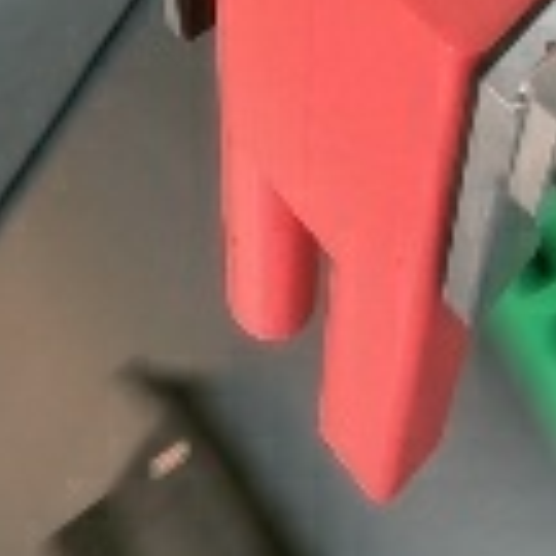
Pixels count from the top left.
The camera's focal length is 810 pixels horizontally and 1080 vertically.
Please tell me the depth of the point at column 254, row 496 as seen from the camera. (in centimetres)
44.1 cm
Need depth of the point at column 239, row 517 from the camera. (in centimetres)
40.7 cm
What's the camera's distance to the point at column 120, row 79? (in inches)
21.0 in
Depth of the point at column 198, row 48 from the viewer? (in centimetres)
51.5 cm
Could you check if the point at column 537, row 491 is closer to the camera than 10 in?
no
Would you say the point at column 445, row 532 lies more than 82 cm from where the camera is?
no
